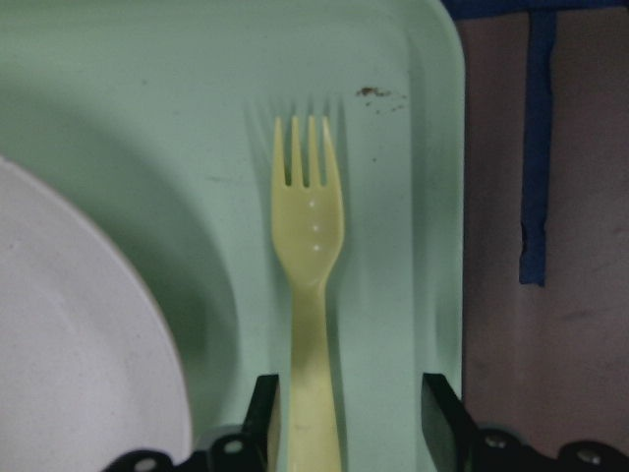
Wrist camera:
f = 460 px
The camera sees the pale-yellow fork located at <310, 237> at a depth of 16.2 centimeters.
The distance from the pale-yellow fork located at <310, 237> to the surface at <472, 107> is 7.4 centimeters.
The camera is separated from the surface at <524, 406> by 19.1 centimeters.
